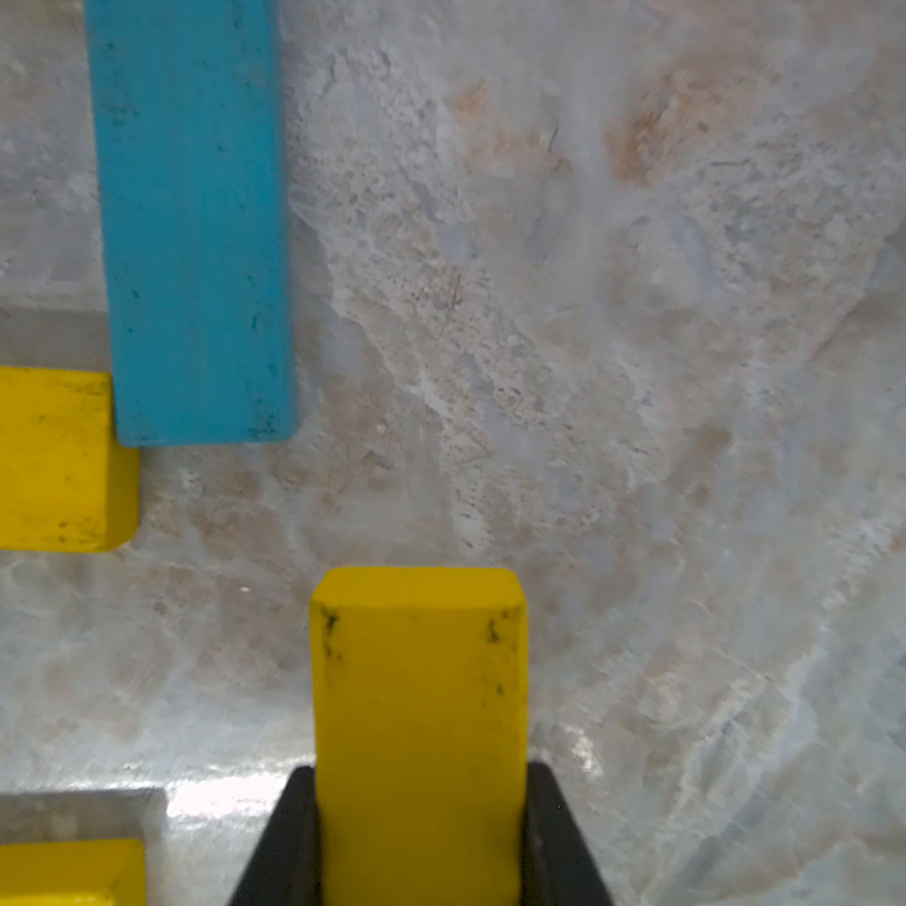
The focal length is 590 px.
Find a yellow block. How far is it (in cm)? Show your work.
Position in the image: (420, 634)
Edges: (317, 778), (525, 778)
Apparent span = 525 − 317 = 208 px
Actual span ≈ 2.9 cm
Depth = focal length × actual span / apparent span = 590 × 2.9 / 208 = 8.2 cm
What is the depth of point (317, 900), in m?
0.09
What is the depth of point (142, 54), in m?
0.10
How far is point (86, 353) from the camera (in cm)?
11.4
